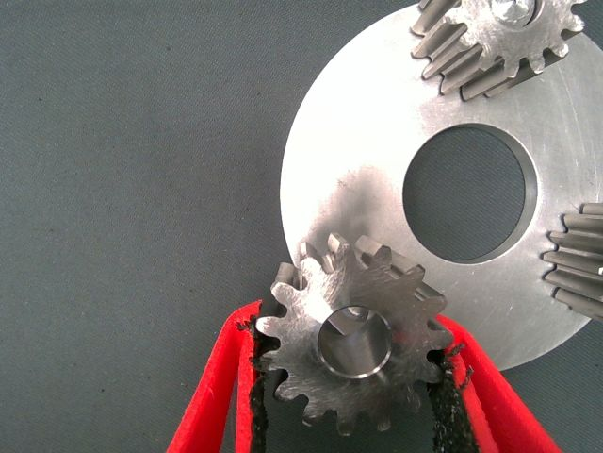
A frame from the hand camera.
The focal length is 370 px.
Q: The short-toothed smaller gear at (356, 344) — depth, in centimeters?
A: It's 8.4 centimeters away.
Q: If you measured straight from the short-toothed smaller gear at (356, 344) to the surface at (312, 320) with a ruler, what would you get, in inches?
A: 0.6 inches or so.
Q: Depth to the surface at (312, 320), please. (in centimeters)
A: 7.7 centimeters, roughly.
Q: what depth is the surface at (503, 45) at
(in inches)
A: Around 4.0 inches.
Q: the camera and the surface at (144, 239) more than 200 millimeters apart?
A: nope
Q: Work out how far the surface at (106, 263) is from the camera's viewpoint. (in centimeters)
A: Looks like 13.7 centimeters.
